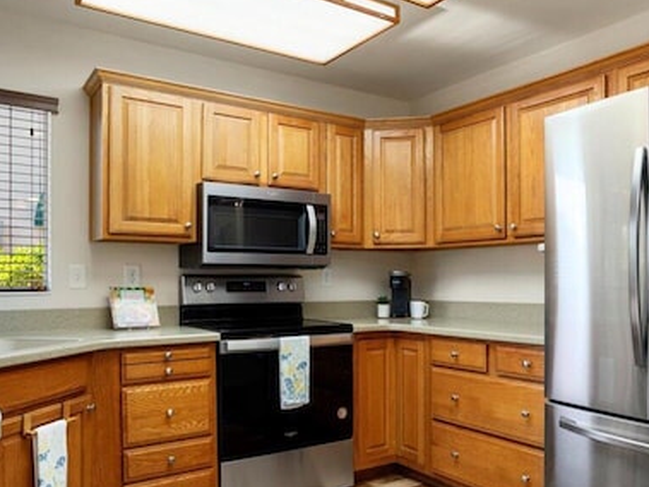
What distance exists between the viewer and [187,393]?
2778 millimetres

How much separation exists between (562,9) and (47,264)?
2.87 m

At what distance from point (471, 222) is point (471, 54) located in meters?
0.99

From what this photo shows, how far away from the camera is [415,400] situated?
10.6ft

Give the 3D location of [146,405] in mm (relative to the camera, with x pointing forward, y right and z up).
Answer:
(2687, -791, -730)

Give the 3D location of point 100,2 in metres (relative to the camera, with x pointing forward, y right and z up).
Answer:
(2.25, -0.79, 0.85)

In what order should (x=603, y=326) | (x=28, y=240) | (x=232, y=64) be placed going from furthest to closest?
(x=232, y=64) → (x=28, y=240) → (x=603, y=326)

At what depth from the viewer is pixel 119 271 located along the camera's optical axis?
10.8 ft

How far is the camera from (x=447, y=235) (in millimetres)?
3486

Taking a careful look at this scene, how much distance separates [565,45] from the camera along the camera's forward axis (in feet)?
10.7

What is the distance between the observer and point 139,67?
342cm

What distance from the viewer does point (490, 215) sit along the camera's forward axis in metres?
3.19

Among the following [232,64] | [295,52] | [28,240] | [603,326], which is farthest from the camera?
[232,64]

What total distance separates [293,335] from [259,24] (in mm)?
1460

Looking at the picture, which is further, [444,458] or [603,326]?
[444,458]

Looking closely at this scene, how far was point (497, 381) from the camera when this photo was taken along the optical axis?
2.70 m

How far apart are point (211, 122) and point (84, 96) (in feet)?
2.15

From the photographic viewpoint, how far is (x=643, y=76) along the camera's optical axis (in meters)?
2.51

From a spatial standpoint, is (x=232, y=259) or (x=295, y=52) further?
(x=232, y=259)

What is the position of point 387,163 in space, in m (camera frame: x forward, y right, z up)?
(3.72, 0.40, 0.49)

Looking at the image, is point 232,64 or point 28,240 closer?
point 28,240

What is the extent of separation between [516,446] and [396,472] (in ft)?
3.46

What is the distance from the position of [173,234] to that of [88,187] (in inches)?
20.6
